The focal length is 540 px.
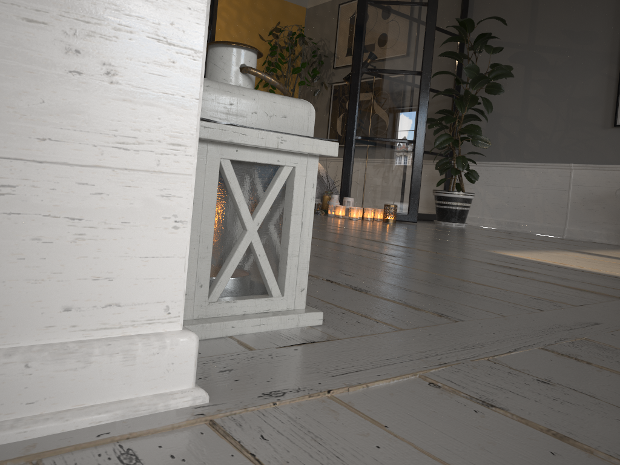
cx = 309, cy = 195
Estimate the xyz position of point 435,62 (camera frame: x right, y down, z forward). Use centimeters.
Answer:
(117, -124, 498)

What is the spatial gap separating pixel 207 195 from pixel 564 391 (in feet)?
1.85

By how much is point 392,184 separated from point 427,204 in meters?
0.85

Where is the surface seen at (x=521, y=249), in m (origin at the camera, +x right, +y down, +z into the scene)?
(1.14, 0.29, 2.88)

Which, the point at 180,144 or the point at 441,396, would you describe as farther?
the point at 441,396

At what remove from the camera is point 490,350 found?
0.87 m

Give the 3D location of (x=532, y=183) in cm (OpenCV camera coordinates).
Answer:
(190, -10, 457)

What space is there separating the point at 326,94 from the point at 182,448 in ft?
21.5

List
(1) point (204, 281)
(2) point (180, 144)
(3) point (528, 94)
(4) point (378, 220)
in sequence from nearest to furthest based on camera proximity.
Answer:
(2) point (180, 144) < (1) point (204, 281) < (4) point (378, 220) < (3) point (528, 94)

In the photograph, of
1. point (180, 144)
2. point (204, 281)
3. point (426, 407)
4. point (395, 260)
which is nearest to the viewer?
point (180, 144)

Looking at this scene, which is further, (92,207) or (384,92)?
(384,92)

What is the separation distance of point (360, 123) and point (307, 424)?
12.9ft

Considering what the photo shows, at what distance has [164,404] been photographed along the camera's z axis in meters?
0.54

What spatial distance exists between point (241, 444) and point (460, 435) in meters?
0.23

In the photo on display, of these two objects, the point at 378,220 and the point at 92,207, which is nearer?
the point at 92,207

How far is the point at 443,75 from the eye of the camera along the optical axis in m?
5.07

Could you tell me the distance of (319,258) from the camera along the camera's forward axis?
181 centimetres

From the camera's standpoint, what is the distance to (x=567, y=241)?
12.5 feet

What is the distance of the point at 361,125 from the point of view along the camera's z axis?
4.38 metres

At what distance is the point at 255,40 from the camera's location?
22.4ft

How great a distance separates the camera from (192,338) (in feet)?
1.86

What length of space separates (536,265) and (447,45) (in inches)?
133

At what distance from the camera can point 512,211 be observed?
470 centimetres
